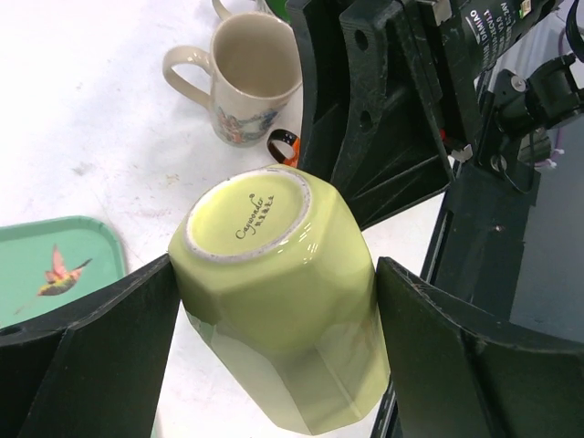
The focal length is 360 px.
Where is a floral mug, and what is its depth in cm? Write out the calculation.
Location: (251, 73)
Edges: (203, 106), (281, 21)
Size in the image = sqrt((281 - 203)**2 + (106 - 21)**2) = 115 px
Actual size ~ 12.7 cm
Depth = focal length * actual size / size in the image = 360 * 12.7 / 115 = 39.8 cm
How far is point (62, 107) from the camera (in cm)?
40.7
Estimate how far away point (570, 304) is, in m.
0.55
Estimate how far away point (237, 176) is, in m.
0.14
